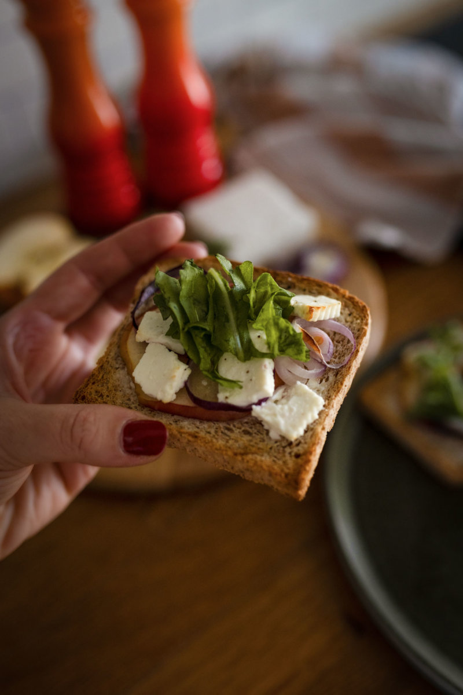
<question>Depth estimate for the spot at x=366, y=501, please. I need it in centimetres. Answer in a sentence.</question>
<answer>The camera is separated from the spot at x=366, y=501 by 36.0 cm.</answer>
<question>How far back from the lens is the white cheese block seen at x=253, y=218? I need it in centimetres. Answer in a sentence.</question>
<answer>The z-distance from the camera to the white cheese block seen at x=253, y=218 is 48.2 cm.</answer>
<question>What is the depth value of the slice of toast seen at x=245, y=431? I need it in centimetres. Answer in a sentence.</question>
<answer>Seen from the camera, the slice of toast seen at x=245, y=431 lies at a depth of 27.5 cm.</answer>
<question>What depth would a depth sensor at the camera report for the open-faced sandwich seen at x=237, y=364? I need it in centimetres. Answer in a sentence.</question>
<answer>Measured from the camera, the open-faced sandwich seen at x=237, y=364 is 26.9 cm away.</answer>
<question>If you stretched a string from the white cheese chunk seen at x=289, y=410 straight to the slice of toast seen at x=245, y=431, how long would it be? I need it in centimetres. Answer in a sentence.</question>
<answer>distance from the white cheese chunk seen at x=289, y=410 to the slice of toast seen at x=245, y=431 is roughly 2.1 cm</answer>
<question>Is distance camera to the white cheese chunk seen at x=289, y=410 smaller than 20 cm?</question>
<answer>Nope</answer>
